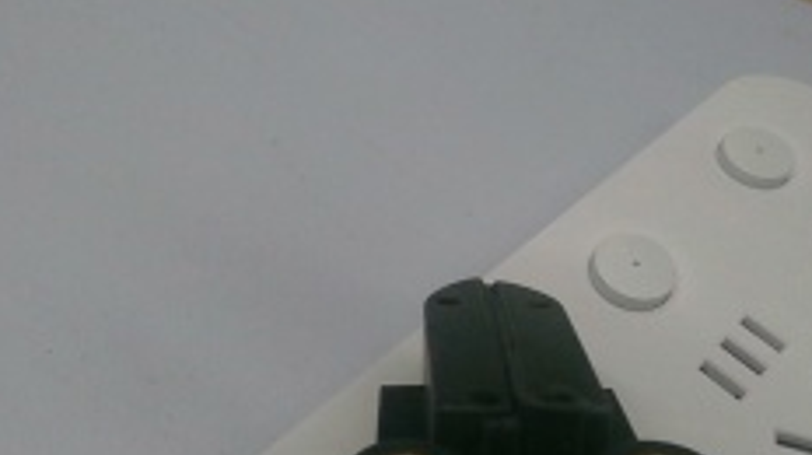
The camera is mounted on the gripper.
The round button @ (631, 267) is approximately 1.5 cm in width.
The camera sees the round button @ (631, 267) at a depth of 12.6 cm.
